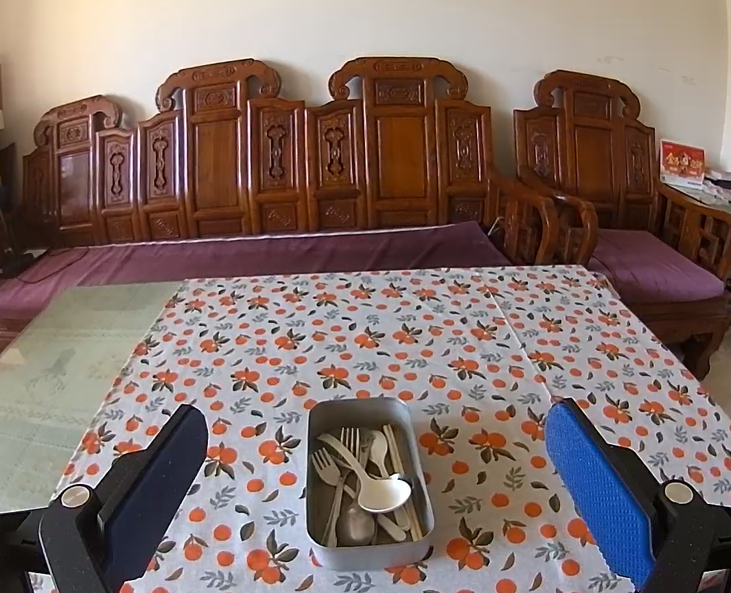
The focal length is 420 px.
Q1. For the armchair seen at (x=640, y=233) and the metal tin seen at (x=339, y=550), how much farther from the camera is the first?
(a) 1.143 meters
(b) 0.302 meters
(c) 0.156 meters
(d) 0.588 meters
A1. (a)

Q2. I'm checking: the carved wooden sofa seen at (x=310, y=206) further than 0.7 meters from the camera?
(a) No
(b) Yes
A2. (b)

Q3. What's the depth of the spot at pixel (x=485, y=396) in this frame?
(a) 0.588 meters
(b) 0.372 meters
A3. (a)

